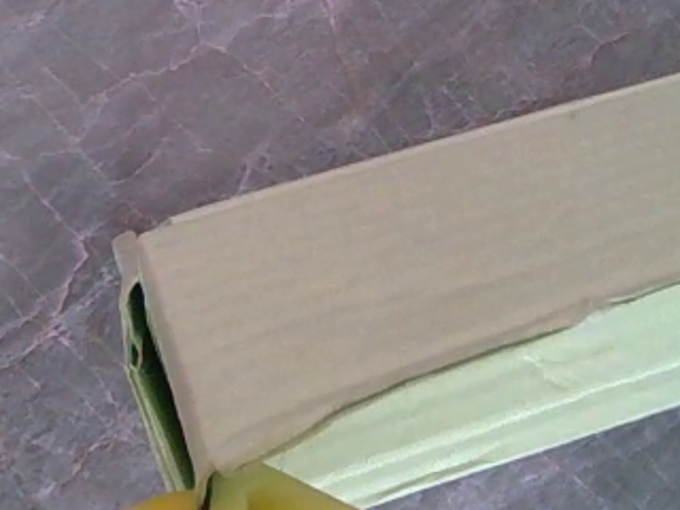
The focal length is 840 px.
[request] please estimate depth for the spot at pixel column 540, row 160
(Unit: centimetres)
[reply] 11.8
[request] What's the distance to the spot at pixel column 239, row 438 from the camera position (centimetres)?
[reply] 9.0
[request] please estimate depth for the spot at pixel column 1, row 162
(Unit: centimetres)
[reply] 18.9
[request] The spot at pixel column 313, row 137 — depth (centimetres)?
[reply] 21.3
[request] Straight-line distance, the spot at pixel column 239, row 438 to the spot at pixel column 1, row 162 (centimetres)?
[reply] 12.9
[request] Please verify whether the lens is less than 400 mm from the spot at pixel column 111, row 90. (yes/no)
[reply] Yes
